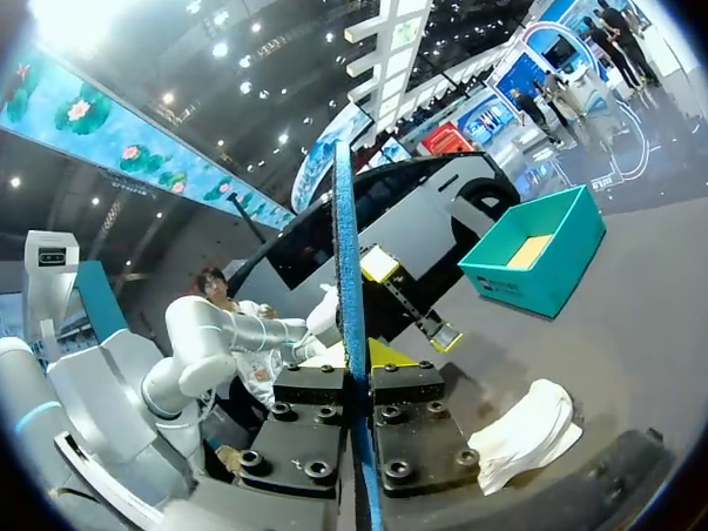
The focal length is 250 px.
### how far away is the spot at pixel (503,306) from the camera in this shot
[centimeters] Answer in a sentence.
From the lens, the spot at pixel (503,306) is about 59.9 cm away.

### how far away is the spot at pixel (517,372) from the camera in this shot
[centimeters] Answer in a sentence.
From the lens, the spot at pixel (517,372) is about 37.4 cm away.

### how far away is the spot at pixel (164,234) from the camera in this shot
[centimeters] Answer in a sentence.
From the lens, the spot at pixel (164,234) is about 542.0 cm away.

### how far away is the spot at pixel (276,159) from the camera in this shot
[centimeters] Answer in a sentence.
From the lens, the spot at pixel (276,159) is about 648.6 cm away.

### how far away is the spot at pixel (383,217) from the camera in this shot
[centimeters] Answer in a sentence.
From the lens, the spot at pixel (383,217) is about 263.1 cm away.

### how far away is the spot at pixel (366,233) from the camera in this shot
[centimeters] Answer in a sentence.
From the lens, the spot at pixel (366,233) is about 263.6 cm away.

